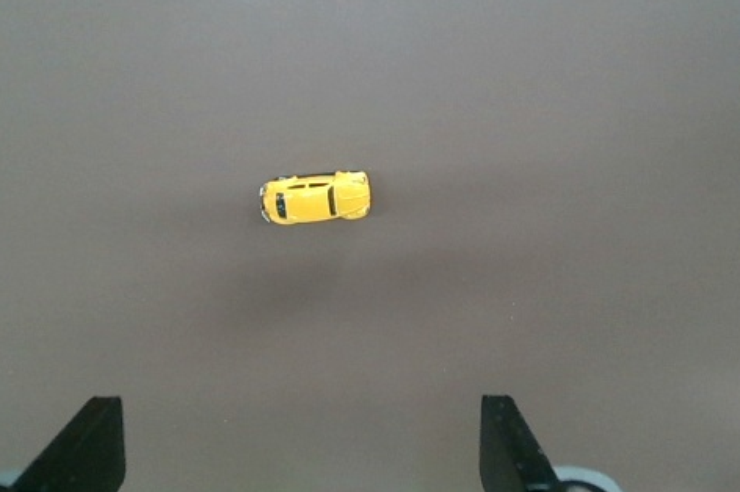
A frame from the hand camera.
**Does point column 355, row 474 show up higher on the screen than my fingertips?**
no

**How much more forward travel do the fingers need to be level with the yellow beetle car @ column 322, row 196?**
42.4 cm

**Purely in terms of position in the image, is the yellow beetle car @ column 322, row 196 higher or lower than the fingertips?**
higher

